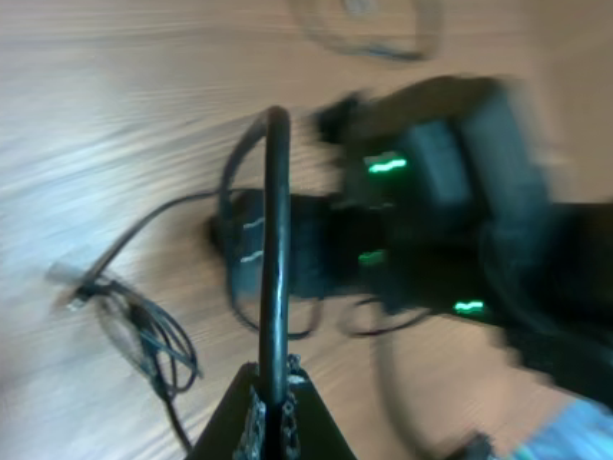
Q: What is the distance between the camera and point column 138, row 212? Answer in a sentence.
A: The depth of point column 138, row 212 is 43.8 centimetres.
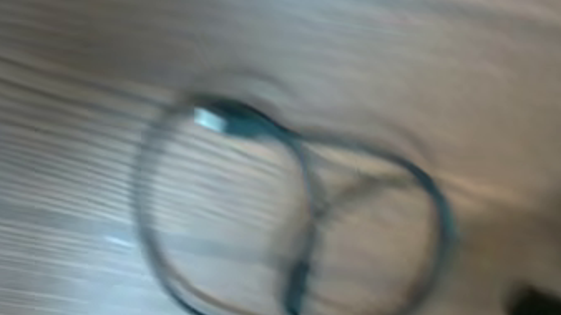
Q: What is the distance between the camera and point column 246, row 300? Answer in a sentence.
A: The depth of point column 246, row 300 is 30.6 centimetres.
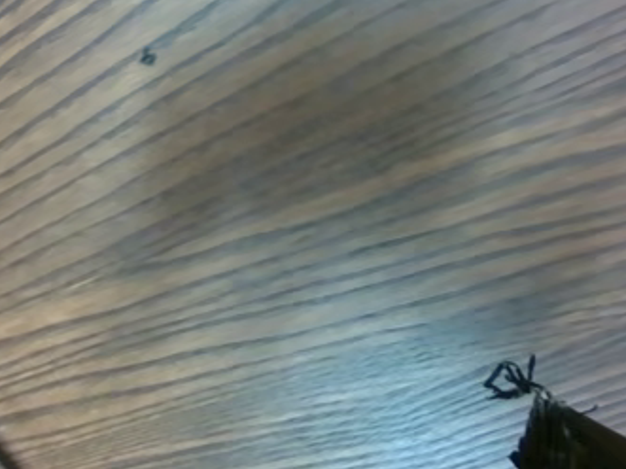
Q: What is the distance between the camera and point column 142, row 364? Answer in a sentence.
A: The depth of point column 142, row 364 is 21.6 centimetres.
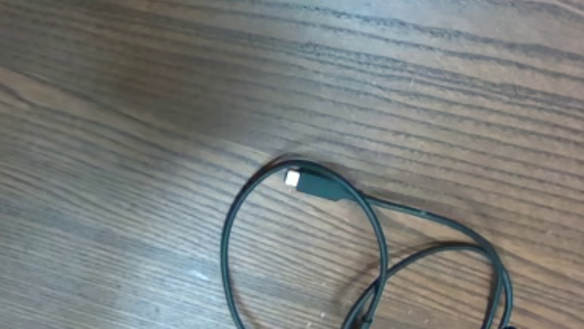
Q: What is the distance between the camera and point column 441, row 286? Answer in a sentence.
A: The depth of point column 441, row 286 is 30.9 centimetres.
